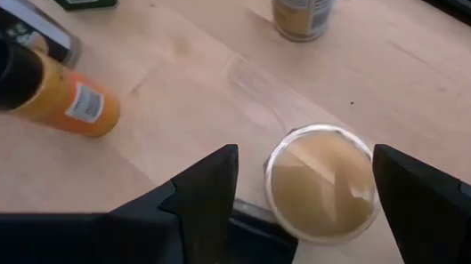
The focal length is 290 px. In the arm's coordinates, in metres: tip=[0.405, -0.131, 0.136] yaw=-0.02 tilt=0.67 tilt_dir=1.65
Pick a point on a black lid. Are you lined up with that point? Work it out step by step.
Black lid: at (16, 63)
Spot straight below the gripper: (305, 163)
Error right in the image ≈ -0.167 m
Error up in the image ≈ 0.057 m
Image right, in the arm's axes = (cos(yaw), sin(yaw)) = (cos(-0.02), sin(-0.02)) = (1.000, -0.020)
Image up, in the arm's axes = (-sin(yaw), cos(yaw)) = (0.020, 1.000)
Move = error right * image right + error up * image up = -0.167 * (1.000, -0.020) + 0.057 * (0.020, 1.000) = (-0.166, 0.060) m
Goal = tip + move = (0.405, -0.131) + (-0.166, 0.060) = (0.239, -0.071) m
Length of the move = sqrt((-0.166)^2 + 0.060^2) = 0.177 m
Lined up (within 0.02 m)? 0.177 >= 0.02, so no
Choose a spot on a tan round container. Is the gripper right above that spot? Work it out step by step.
Tan round container: at (321, 192)
Spot straight below the gripper: (305, 163)
Error right in the image ≈ 0.007 m
Error up in the image ≈ -0.014 m
Image right, in the arm's axes = (cos(yaw), sin(yaw)) = (cos(-0.02), sin(-0.02)) = (1.000, -0.020)
Image up, in the arm's axes = (-sin(yaw), cos(yaw)) = (0.020, 1.000)
Move = error right * image right + error up * image up = 0.007 * (1.000, -0.020) + (-0.014) * (0.020, 1.000) = (0.007, -0.014) m
Goal = tip + move = (0.405, -0.131) + (0.007, -0.014) = (0.412, -0.145) m
Length of the move = sqrt(0.007^2 + (-0.014)^2) = 0.016 m
Lined up (within 0.02 m)? 0.016 < 0.02, so yes
